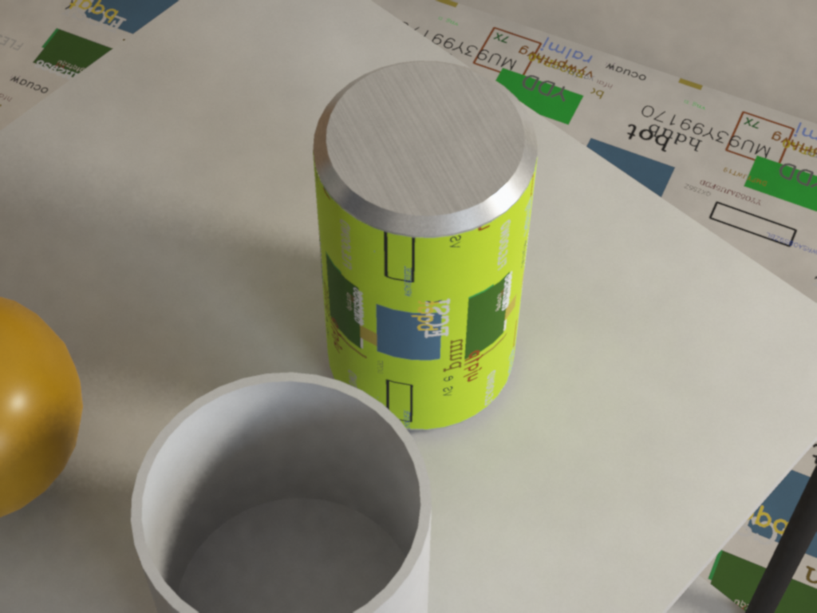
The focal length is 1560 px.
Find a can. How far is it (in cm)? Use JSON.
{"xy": [424, 236], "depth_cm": 44.0}
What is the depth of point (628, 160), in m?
1.25
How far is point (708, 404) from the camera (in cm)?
54.6
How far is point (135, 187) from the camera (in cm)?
59.7
